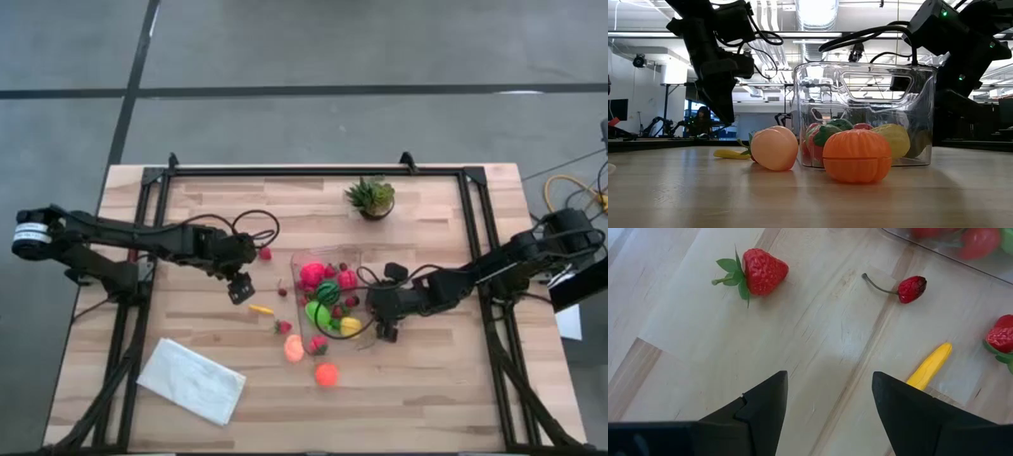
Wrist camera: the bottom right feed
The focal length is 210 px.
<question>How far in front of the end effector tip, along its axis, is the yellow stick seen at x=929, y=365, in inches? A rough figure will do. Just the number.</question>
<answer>2</answer>
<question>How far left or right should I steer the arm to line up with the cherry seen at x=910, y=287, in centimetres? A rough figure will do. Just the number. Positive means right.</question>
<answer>+7</answer>
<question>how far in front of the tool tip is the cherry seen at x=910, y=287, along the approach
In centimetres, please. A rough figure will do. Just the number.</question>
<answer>7</answer>
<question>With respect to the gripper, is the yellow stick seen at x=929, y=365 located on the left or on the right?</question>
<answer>right</answer>
